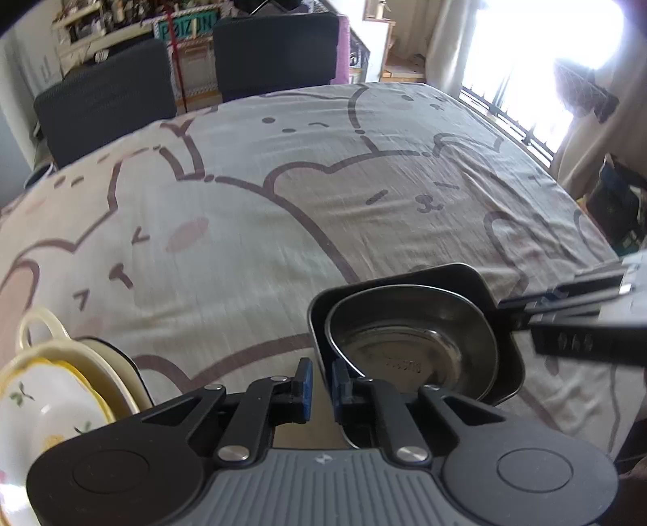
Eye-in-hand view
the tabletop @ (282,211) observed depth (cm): 28.5
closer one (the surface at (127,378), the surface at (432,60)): surface at (127,378)
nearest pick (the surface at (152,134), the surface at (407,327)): surface at (407,327)
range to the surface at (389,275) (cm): 25.6
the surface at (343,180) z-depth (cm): 31.6
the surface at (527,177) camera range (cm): 37.0
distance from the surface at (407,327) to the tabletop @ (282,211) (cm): 16.5
